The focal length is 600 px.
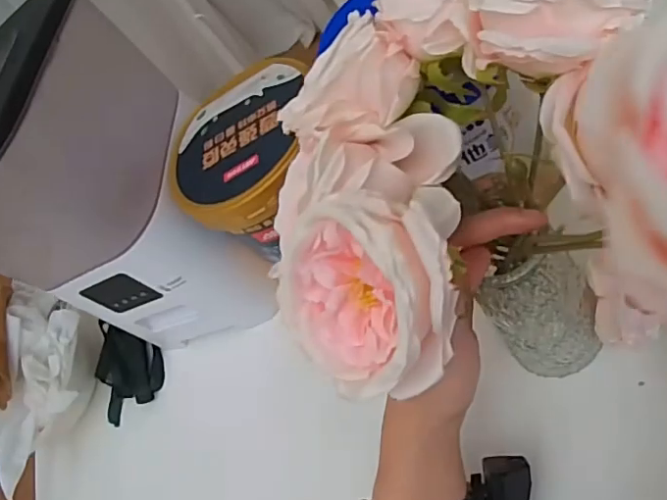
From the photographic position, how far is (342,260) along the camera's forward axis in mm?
237

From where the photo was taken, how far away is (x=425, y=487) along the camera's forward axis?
0.306 meters

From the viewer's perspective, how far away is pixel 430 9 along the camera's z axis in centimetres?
23.7

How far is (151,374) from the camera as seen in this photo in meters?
0.596

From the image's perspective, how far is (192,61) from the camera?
5.108ft

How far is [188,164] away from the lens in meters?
0.430

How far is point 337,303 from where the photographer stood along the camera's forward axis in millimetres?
243

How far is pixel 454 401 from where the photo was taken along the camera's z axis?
11.95 inches
